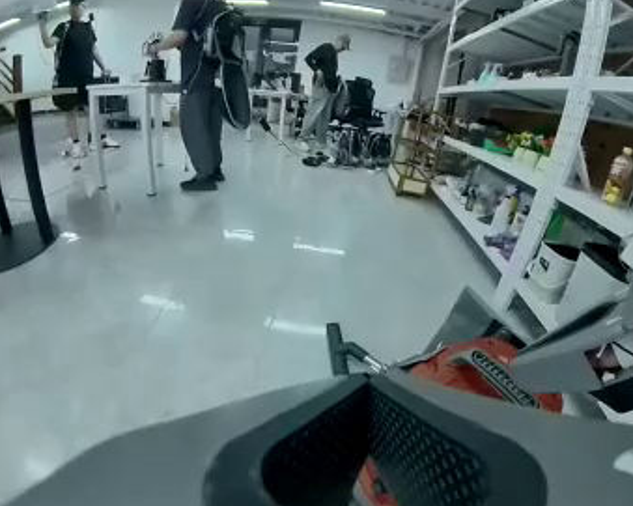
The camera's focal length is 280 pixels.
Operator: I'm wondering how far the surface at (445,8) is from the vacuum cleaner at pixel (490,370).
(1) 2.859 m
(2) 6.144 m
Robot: 2
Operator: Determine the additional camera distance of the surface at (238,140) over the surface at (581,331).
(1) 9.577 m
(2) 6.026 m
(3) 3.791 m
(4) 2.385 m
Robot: 3
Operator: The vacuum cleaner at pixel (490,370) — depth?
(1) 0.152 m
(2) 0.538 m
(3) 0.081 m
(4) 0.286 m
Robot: 4
